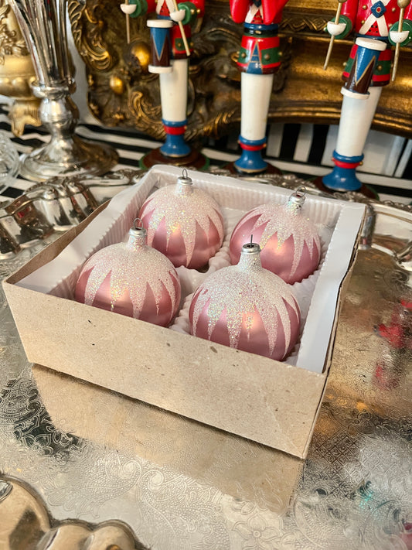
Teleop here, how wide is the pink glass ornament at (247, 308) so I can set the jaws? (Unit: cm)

5.7

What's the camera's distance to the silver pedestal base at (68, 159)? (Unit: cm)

64.5

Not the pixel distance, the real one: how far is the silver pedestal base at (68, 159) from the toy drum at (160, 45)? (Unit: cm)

14.1

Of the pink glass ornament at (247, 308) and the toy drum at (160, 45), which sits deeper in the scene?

toy drum

